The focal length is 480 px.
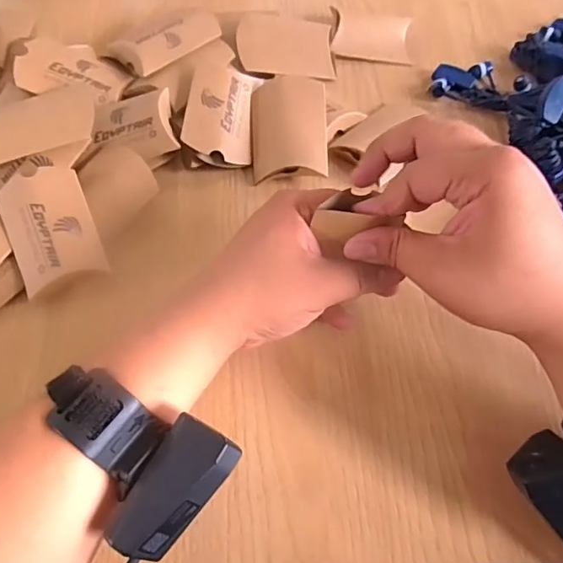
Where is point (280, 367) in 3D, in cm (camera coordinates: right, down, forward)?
(-0.2, 5.7, 31.1)

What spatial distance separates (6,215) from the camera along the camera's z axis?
1.066ft

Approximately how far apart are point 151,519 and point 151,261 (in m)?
0.18

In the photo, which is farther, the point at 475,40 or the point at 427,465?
the point at 475,40

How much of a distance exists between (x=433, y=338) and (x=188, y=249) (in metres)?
0.18

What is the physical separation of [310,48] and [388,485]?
360mm

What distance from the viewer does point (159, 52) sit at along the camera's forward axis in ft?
1.33

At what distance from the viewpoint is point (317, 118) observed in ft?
1.26

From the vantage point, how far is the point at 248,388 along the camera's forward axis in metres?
0.30

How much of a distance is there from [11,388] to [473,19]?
1.697ft

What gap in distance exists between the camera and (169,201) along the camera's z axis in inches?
14.59

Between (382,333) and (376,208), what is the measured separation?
0.327 ft

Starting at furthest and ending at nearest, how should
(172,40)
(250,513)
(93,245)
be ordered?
(172,40) > (93,245) > (250,513)

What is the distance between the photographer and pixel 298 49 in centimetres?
43.9

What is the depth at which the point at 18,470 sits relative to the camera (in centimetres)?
20.8

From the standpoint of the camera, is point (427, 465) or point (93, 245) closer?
point (427, 465)

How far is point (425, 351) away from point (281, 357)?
0.310 feet

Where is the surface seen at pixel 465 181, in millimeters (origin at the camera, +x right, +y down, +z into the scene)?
(83, -44, 230)

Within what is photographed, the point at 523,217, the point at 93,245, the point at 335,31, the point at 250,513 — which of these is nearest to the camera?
the point at 523,217

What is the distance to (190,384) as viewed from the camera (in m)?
0.25

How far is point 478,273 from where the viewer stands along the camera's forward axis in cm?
22.8

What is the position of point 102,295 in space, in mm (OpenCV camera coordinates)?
(-124, 11, 323)

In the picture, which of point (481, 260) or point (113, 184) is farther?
point (113, 184)
